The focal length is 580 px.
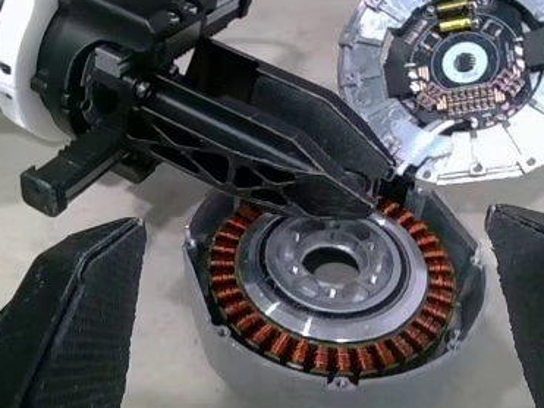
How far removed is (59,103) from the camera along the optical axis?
169mm

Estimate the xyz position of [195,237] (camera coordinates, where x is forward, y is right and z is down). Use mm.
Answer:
(184, -24, 10)

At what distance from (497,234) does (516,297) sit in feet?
0.039

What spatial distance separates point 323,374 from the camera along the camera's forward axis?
154 millimetres

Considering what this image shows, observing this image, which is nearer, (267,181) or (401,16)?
(267,181)

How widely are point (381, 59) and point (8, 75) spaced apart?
131 mm

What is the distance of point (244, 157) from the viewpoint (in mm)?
153

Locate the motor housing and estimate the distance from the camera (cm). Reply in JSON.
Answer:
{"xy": [332, 283], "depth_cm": 17.7}

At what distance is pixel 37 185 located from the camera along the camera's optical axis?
0.151 m

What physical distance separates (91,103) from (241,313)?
0.248 ft

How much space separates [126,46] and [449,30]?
0.396 feet

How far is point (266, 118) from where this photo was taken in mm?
157

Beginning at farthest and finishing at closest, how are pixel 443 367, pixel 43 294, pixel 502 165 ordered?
pixel 502 165 > pixel 443 367 > pixel 43 294

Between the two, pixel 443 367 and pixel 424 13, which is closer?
pixel 443 367

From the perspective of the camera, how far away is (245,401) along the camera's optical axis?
170 mm

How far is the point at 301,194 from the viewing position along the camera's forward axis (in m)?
0.161

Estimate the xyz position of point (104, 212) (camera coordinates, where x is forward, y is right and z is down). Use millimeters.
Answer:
(225, -65, 3)

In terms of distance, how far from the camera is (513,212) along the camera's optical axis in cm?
9.8
